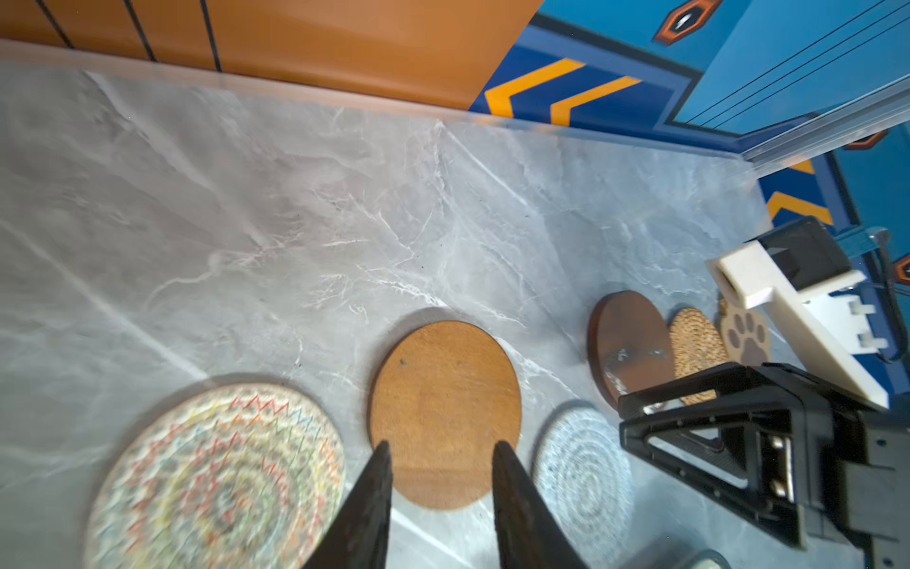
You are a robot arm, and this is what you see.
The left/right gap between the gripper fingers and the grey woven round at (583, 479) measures 11.3 centimetres to the right.
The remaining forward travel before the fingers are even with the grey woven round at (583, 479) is 9.8 centimetres.
